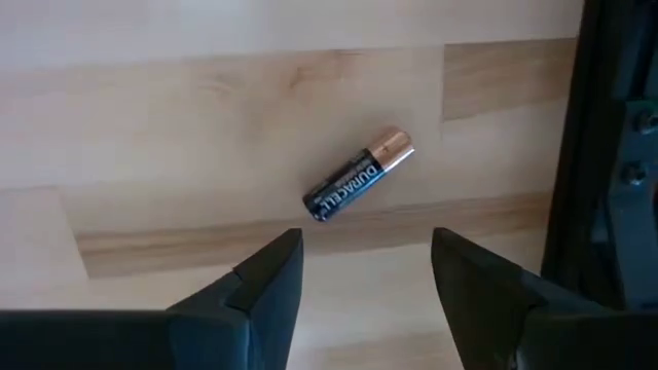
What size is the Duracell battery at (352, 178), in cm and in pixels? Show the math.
Actual size ≈ 5.2 cm
Edge pixels: (310, 213), (407, 135)
Size in the image = √((407 − 310)² + (213 − 135)²) = 124 px
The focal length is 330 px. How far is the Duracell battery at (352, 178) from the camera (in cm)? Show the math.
Distance from the camera = focal length × actual size / size in the image = 330 × 5.2 / 124 = 13.8 cm
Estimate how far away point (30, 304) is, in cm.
14.7
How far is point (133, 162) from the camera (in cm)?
13.4
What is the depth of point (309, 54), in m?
0.130
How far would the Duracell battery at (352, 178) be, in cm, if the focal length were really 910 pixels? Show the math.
Distance from the camera = focal length × actual size / size in the image = 910 × 5.2 / 124 = 38.2 cm
